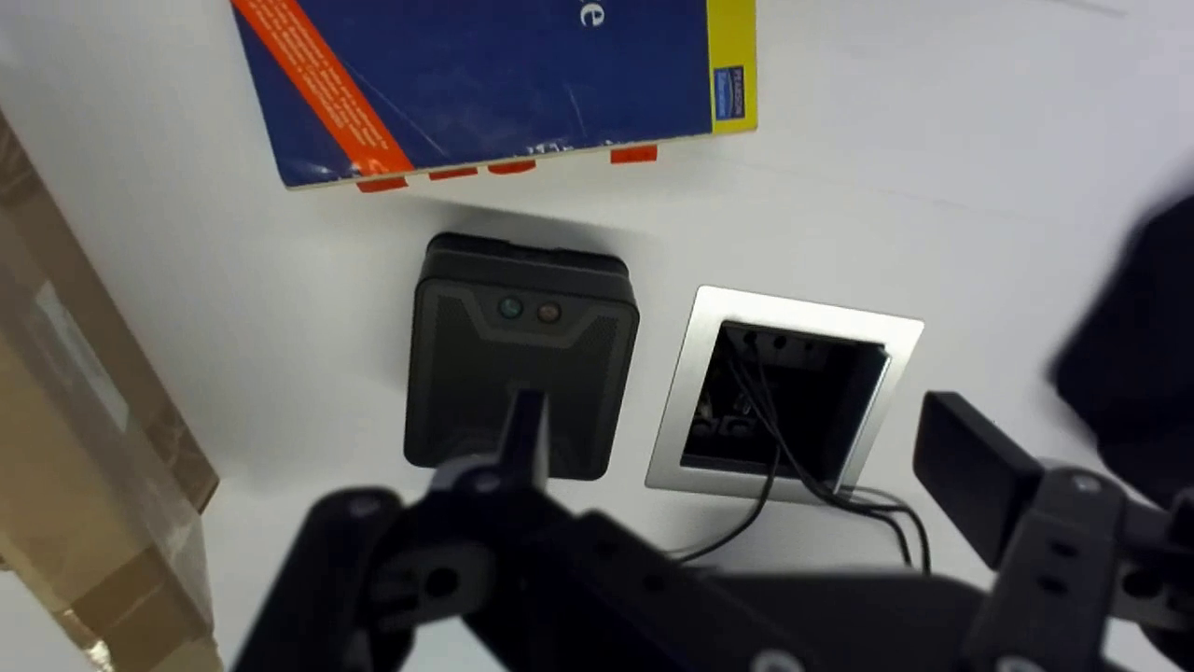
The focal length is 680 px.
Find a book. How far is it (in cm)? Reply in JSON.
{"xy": [441, 87], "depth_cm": 32.9}
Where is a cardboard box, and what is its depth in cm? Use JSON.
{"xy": [109, 482], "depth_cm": 28.1}
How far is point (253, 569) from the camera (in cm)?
49.5
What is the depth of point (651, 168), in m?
0.40
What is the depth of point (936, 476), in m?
0.15
